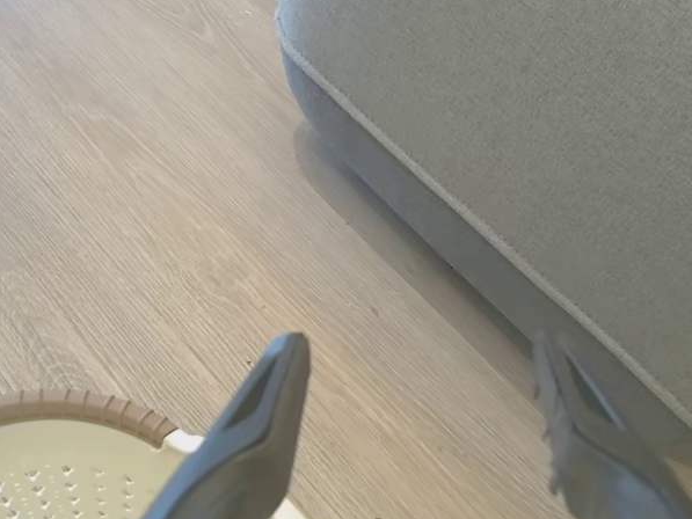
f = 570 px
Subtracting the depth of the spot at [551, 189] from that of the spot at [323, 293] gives 12 centimeters.
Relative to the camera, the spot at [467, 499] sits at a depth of 41 centimeters.
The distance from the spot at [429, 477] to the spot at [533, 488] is 9 centimeters.
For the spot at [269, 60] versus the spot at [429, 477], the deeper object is the spot at [269, 60].
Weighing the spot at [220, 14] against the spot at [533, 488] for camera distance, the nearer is the spot at [533, 488].
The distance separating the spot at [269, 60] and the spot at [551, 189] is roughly 43 centimeters.
